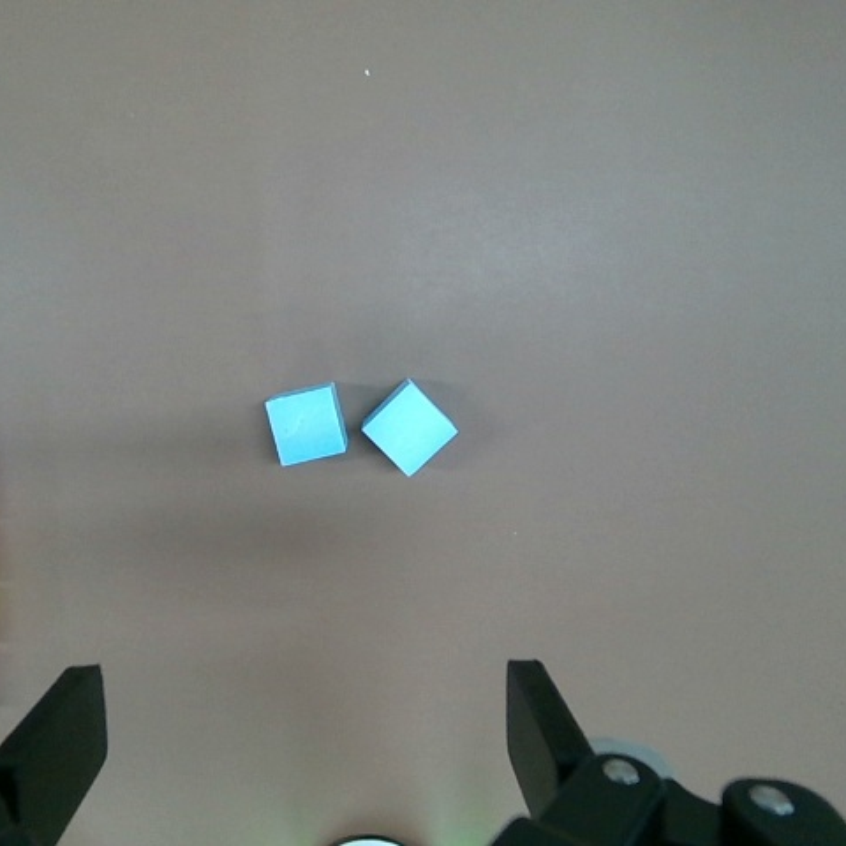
grip width for the light blue block @ (408, 427)	6.4 centimeters
the light blue block @ (408, 427) camera distance	60.4 centimeters
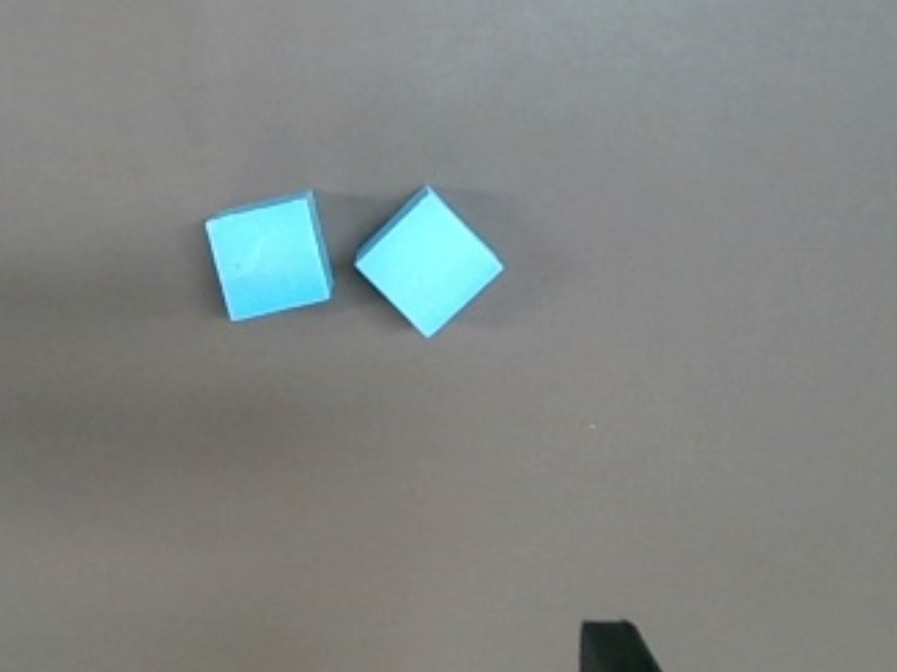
the light blue block @ (426, 259) camera distance	60.7 centimeters
